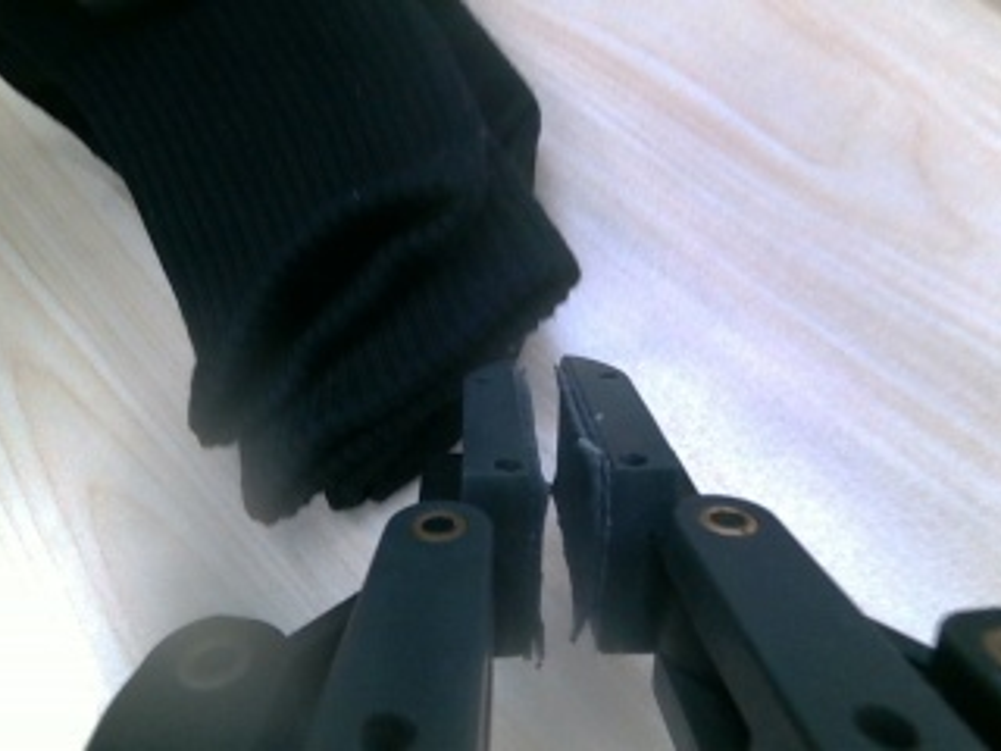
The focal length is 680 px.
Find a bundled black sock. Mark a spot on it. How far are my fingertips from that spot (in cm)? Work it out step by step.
Where the fingertips would meet: pixel (534, 414), depth ≈ 11.2 cm
Bundled black sock: pixel (295, 132), depth ≈ 13.4 cm
Ahead = object depth - fingertip depth = 13.4 - 11.2 = 2.2 cm
Right of the fingertips ≈ -4.5 cm
Down from the fingertips ≈ -5.4 cm
Total distance = sqrt(ahead^2 + right^2 + down^2) = sqrt(2.2^2 + (-4.5)^2 + (-5.4)^2) = 7.4 cm
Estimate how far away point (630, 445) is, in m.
0.076
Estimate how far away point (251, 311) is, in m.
0.127
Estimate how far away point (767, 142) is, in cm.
14.9
